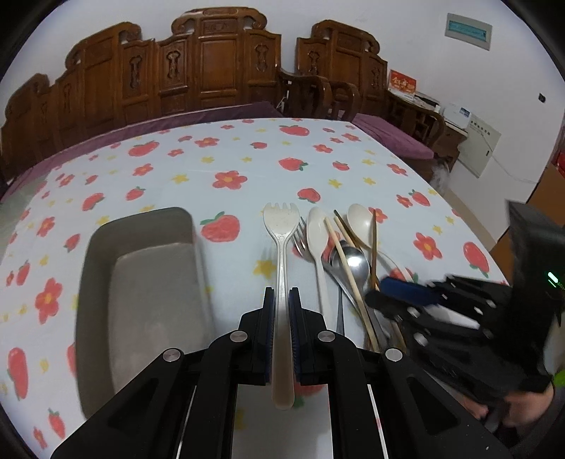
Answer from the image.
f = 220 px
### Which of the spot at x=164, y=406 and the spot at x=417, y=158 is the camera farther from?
spot at x=417, y=158

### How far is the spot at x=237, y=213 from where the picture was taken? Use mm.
284

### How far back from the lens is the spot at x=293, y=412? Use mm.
138

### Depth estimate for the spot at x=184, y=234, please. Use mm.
225

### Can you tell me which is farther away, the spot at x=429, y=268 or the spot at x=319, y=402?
spot at x=429, y=268

